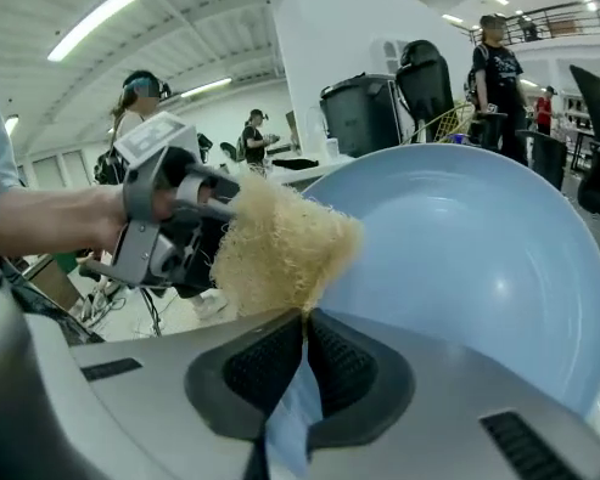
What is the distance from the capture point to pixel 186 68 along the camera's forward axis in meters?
2.435

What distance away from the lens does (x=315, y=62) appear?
4.169 feet

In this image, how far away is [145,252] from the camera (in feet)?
0.414

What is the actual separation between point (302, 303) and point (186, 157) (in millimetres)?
141

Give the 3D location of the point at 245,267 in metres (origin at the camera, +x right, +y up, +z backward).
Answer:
(-0.037, -0.019, -0.123)

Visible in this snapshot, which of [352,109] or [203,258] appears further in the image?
[352,109]

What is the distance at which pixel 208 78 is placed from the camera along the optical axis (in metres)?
2.840

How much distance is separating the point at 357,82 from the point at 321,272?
1.486 m

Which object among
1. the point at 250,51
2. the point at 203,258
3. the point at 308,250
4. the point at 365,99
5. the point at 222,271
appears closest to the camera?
the point at 308,250

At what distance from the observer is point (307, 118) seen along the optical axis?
150.6 cm

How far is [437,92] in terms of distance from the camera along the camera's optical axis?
26.69 inches

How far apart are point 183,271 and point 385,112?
5.055 ft

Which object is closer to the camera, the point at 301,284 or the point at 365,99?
the point at 301,284

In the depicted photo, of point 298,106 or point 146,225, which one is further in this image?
point 298,106

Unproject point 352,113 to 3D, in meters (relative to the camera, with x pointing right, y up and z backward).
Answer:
(0.390, 0.944, -1.156)

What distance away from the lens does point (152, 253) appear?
129 mm

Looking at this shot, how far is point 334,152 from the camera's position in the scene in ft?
3.233

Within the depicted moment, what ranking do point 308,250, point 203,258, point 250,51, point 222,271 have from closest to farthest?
1. point 308,250
2. point 222,271
3. point 203,258
4. point 250,51

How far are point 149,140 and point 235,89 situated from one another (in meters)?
5.193

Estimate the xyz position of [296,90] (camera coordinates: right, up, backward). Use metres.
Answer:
(-0.047, 1.377, -1.380)

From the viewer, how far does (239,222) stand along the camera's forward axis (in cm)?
11.9

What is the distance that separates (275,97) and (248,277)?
5.126 metres

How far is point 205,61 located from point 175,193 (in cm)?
445.1
